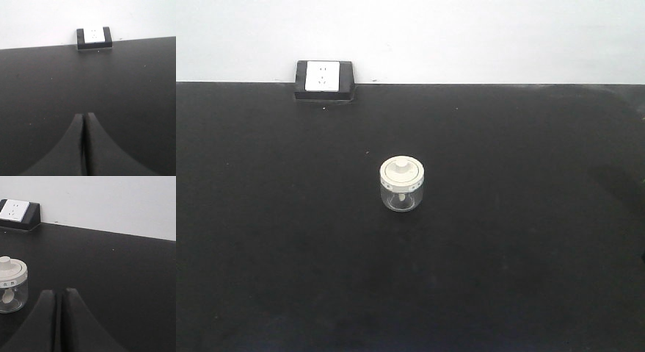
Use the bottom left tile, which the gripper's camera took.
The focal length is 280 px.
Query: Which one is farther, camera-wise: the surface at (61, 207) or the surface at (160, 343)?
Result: surface at (61, 207)
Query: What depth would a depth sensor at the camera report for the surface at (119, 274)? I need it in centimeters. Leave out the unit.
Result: 66.8
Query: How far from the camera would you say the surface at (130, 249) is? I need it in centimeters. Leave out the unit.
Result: 78.8
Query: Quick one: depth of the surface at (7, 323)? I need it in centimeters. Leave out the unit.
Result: 49.7
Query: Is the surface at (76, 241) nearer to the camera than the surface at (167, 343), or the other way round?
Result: surface at (167, 343)
